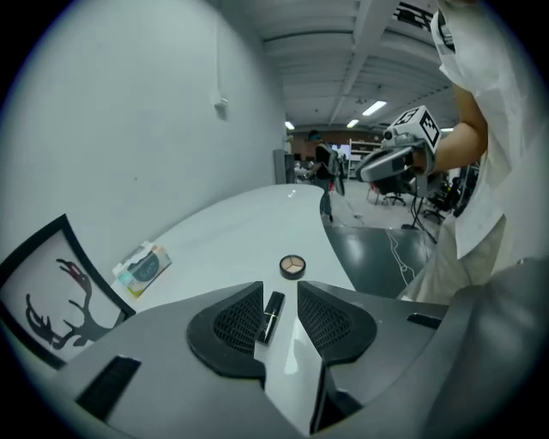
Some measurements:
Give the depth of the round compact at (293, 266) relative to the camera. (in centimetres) approx. 22.6cm
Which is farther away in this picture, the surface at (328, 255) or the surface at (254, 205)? the surface at (254, 205)
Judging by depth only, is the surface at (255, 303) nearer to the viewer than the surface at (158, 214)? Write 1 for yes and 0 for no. 1
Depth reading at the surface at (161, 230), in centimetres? approx. 38.5cm
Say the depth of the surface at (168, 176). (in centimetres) approx. 39.8cm
